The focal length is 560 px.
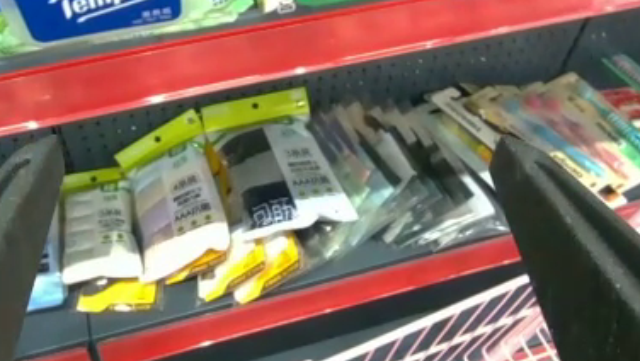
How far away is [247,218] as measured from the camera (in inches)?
25.51

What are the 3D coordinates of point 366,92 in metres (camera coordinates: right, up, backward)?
(0.064, 0.128, -0.841)

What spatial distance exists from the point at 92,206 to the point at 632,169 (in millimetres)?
741

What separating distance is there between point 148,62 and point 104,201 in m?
0.403

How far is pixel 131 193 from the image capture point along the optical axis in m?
0.713

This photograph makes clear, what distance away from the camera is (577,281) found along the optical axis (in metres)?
0.105

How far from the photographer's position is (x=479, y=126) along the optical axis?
83.0cm

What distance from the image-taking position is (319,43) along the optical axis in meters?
0.377

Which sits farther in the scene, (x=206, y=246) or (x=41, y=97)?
(x=206, y=246)

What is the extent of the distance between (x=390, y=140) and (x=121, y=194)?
1.197ft

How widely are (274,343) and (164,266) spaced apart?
1.278 ft

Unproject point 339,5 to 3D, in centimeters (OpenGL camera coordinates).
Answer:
(1.1, 11.5, -37.5)

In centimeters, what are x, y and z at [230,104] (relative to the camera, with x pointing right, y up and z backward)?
(-12.1, 10.1, -73.9)

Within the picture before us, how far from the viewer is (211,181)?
68.7cm

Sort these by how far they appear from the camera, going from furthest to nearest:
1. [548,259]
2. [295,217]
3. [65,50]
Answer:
[295,217] → [65,50] → [548,259]

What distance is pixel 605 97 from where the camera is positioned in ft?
3.047

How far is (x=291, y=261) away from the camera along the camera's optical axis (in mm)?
656

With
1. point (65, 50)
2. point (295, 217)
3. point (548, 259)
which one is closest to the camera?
point (548, 259)

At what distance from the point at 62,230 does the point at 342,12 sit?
0.470 metres

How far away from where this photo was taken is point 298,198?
2.140ft

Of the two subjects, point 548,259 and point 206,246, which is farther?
point 206,246

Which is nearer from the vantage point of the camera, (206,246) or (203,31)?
(203,31)

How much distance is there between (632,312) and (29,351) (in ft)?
2.196
